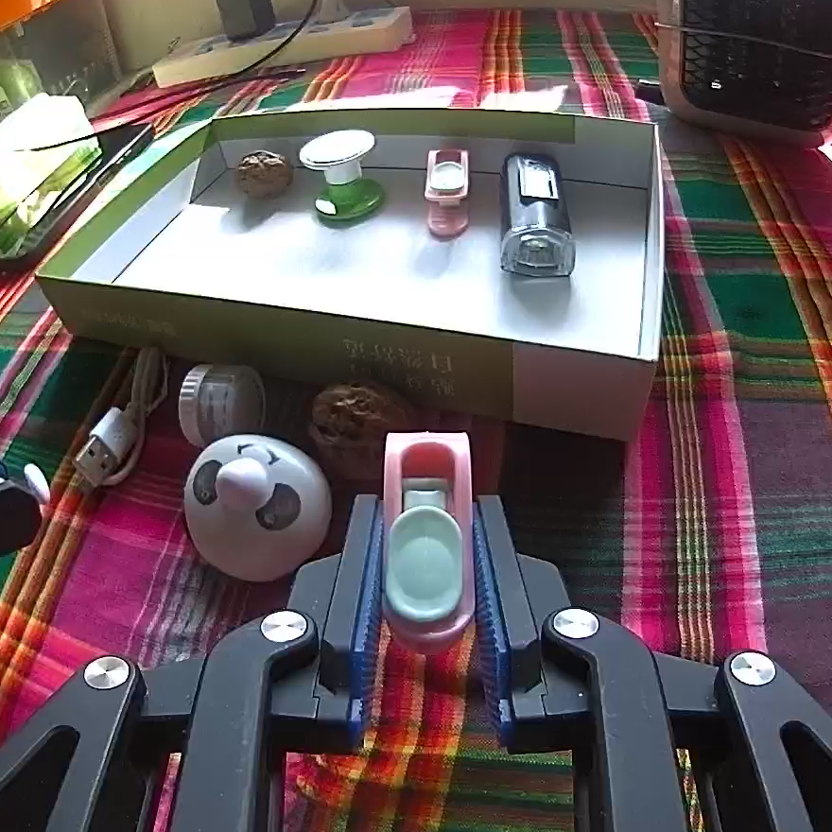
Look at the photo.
[INFO] gripper opening for the black light: 24 millimetres
[INFO] estimated 3D distance, the green-and-white spool near (345,178) to the walnut near (359,419): 140 millimetres
[INFO] which nearer the open green-and-white box vs the small heater: the open green-and-white box
[INFO] nearer item, the walnut vs the power strip: the walnut
